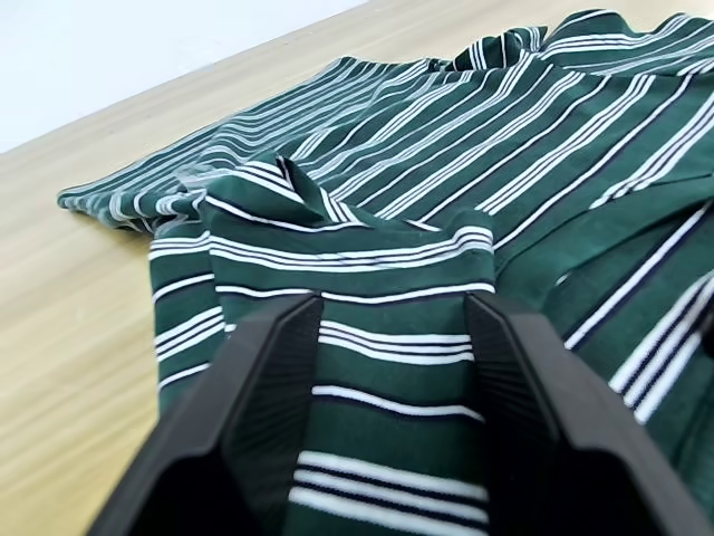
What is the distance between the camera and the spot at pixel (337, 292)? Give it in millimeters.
117 mm

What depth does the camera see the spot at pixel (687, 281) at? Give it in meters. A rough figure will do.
0.10 m

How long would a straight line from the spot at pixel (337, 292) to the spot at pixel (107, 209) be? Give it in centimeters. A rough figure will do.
19 cm

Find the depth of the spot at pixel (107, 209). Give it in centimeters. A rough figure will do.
22 cm

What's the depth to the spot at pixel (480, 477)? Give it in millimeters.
76 mm

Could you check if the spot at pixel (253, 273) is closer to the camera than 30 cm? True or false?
true

